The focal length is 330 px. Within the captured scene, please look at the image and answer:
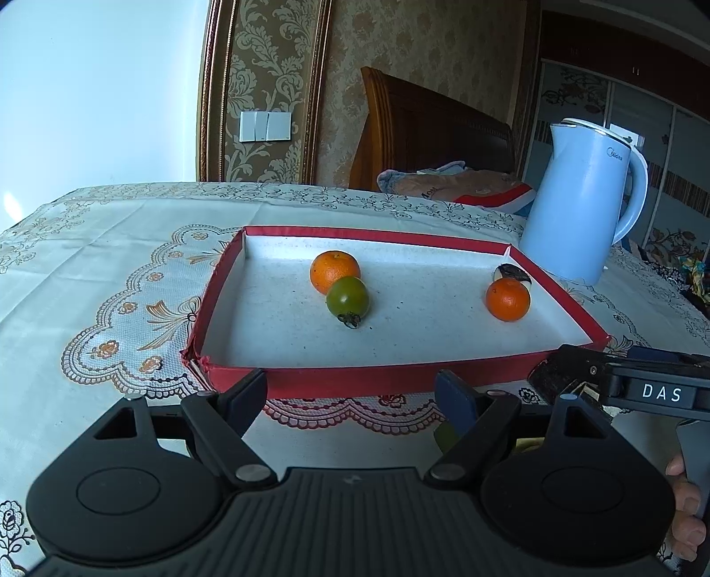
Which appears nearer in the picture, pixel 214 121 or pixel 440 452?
pixel 440 452

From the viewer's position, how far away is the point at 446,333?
26.4 cm

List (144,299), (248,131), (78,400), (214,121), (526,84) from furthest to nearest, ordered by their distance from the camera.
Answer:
1. (526,84)
2. (248,131)
3. (214,121)
4. (144,299)
5. (78,400)

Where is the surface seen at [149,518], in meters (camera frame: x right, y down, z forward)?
(-0.035, 0.039, 0.040)

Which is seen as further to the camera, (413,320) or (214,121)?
(214,121)

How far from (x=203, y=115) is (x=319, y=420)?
83.3 cm

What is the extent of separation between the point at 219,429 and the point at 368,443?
0.12m

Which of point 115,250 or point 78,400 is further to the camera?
point 115,250

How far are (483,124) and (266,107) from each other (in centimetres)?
157.8

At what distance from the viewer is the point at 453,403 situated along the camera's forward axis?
0.371 feet

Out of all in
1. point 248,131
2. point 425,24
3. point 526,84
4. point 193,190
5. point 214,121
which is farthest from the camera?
point 526,84

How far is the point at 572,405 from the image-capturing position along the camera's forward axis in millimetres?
79

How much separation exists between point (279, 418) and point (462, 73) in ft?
6.71

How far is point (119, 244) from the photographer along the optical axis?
13.01 inches

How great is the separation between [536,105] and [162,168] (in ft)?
11.91

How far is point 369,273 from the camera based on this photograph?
0.33 m

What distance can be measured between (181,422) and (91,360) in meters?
0.17

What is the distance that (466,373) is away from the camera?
0.658 feet

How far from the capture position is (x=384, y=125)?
3.681 feet

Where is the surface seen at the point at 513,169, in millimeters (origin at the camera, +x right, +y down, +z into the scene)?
(1366, -1062, 2434)

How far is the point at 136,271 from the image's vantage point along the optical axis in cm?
28.4

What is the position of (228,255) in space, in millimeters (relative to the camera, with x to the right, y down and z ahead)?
(-105, -34, 270)

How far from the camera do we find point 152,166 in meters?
0.72
